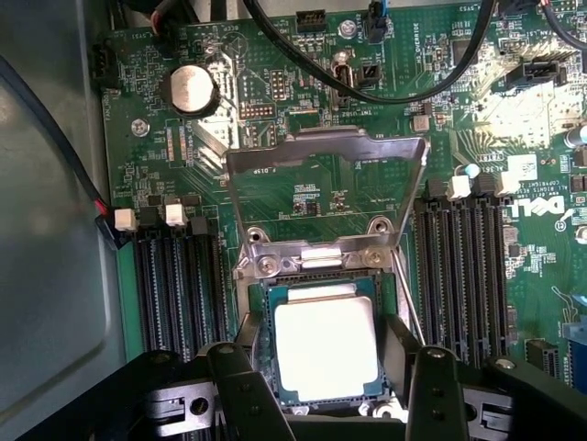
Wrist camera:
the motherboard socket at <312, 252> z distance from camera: 15.8 centimeters.
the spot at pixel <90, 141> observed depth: 15.3 centimeters.
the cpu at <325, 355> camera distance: 15.6 centimeters.
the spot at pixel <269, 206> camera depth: 16.2 centimeters.
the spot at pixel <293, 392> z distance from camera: 15.7 centimeters.
